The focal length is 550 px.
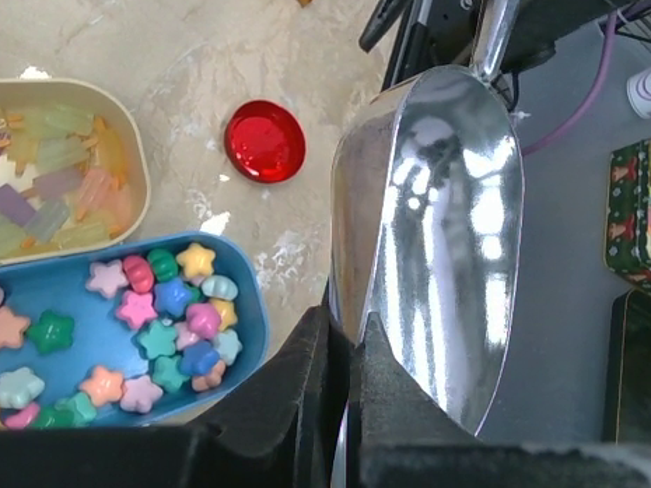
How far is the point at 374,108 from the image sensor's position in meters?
0.13

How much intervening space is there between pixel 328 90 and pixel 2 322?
0.30 meters

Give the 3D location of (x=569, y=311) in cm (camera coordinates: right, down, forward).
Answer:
(26.5, 7.3, 57.3)

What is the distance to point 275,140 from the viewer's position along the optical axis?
43.2cm

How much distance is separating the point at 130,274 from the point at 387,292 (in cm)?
23.8

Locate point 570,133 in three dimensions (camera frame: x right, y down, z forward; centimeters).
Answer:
(30.3, -13.7, 64.7)

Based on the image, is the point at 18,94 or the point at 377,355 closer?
the point at 377,355

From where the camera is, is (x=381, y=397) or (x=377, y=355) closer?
(x=381, y=397)

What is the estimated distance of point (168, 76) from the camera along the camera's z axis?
0.40 meters

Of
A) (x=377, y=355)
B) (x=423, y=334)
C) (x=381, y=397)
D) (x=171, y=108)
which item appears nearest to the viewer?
(x=381, y=397)

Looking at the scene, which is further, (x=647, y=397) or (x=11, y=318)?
(x=647, y=397)

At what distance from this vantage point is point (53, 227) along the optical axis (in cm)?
33.6

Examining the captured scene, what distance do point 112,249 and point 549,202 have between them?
1.529 ft

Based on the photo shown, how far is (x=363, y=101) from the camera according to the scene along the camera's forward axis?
1.621 ft

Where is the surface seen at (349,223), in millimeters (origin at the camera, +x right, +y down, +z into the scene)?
(6, -5, 128)

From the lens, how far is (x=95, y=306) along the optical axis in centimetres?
34.1

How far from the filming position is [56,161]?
0.34 meters

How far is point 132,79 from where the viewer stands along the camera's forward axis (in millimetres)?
389

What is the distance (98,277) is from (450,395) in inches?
11.52

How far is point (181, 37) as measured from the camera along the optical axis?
41.4 centimetres

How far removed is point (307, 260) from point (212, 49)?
0.588 feet

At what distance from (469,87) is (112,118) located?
0.27 metres

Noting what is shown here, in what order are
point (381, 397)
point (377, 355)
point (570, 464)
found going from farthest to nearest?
point (377, 355)
point (381, 397)
point (570, 464)
